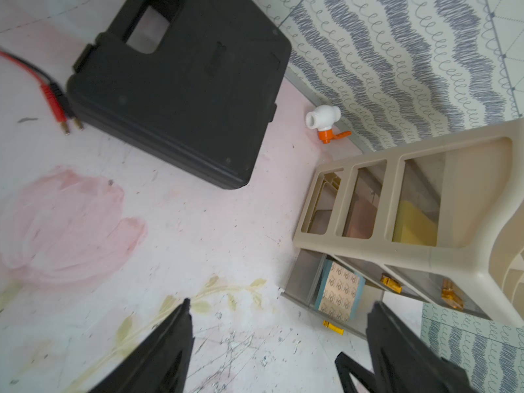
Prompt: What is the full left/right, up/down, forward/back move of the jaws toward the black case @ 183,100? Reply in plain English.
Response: Estimate: 4.0 inches to the left, 2.5 inches up and 7.3 inches forward.

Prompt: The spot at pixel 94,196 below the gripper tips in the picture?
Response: No.

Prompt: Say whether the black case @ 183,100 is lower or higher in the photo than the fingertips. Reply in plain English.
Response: In the photo, the black case @ 183,100 appears higher than the fingertips.

